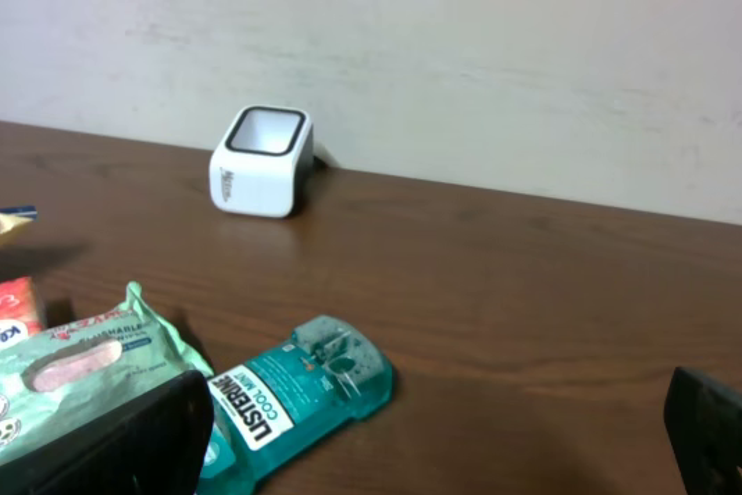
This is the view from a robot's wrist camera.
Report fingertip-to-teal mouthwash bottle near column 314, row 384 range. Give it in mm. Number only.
187
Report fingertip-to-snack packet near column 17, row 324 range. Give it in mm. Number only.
311
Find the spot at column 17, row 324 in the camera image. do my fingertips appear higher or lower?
lower
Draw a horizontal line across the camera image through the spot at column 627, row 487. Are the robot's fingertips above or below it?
above
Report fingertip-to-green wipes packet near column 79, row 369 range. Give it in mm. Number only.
250
